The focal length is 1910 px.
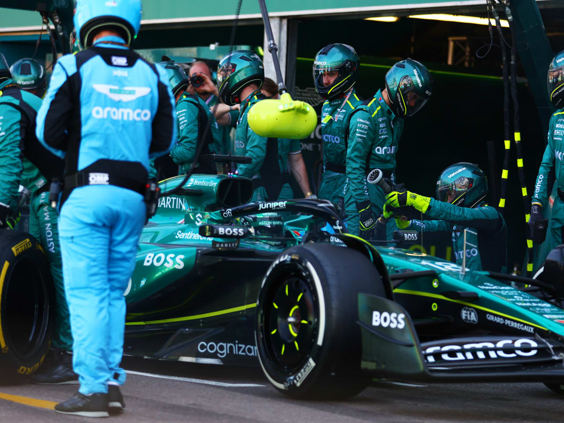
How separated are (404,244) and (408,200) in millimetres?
2243

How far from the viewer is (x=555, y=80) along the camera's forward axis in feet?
46.8

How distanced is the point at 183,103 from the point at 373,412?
28.7 feet

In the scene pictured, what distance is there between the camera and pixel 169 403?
9078mm

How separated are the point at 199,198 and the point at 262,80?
476 centimetres

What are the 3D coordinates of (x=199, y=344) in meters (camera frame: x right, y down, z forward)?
(-0.47, 0.76, 10.87)

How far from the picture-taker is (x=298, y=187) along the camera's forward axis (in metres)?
21.1

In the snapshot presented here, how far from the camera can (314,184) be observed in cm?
2161

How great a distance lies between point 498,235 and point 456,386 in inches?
163

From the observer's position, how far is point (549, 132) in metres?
14.6

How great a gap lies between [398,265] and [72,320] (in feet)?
7.87

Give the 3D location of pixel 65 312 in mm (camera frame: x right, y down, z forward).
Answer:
(-1207, 559, 10609)

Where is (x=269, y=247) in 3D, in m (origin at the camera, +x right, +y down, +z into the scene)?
(-0.08, 0.21, 11.20)

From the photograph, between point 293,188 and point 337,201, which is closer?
point 337,201

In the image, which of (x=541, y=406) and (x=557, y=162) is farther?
(x=557, y=162)

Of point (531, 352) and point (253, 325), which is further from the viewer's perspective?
point (253, 325)

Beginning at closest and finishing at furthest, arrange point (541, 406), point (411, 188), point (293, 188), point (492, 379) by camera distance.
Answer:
1. point (492, 379)
2. point (541, 406)
3. point (293, 188)
4. point (411, 188)

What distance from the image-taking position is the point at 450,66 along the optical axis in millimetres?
25173

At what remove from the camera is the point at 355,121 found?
15524 millimetres

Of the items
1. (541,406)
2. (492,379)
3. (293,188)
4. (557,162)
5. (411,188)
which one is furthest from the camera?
(411,188)

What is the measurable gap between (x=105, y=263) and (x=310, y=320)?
1123mm

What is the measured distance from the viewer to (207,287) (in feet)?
36.7

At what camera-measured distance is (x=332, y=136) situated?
16735 millimetres
